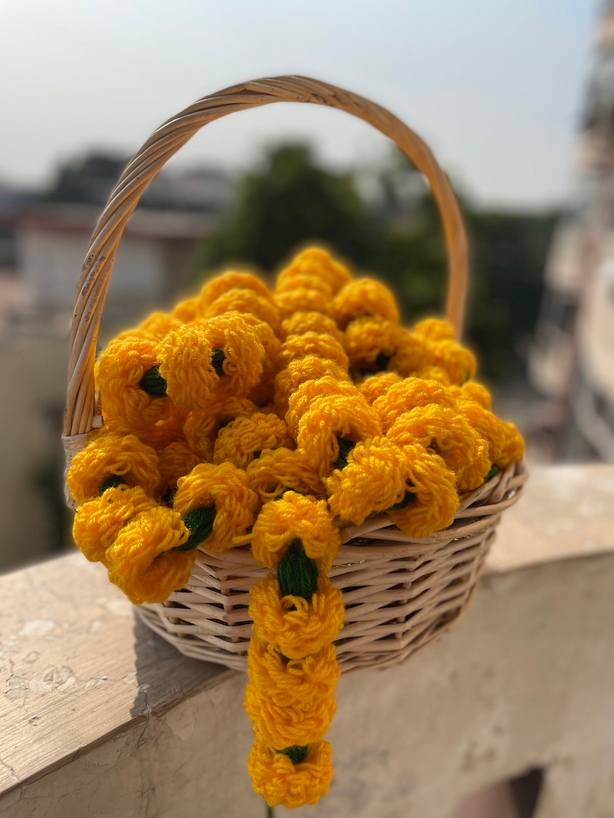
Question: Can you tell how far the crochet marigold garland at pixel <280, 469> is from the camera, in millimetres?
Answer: About 330 mm.

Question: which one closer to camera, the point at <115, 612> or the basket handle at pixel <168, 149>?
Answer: the basket handle at pixel <168, 149>

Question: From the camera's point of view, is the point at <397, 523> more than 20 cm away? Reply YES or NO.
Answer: YES

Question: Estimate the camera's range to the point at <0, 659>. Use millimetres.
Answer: I'd say 413 mm.

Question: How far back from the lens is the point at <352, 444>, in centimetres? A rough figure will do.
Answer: The camera is 33 cm from the point at <352, 444>.

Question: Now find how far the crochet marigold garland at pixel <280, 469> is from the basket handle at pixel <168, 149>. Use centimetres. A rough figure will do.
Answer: Around 17 cm, point to point.

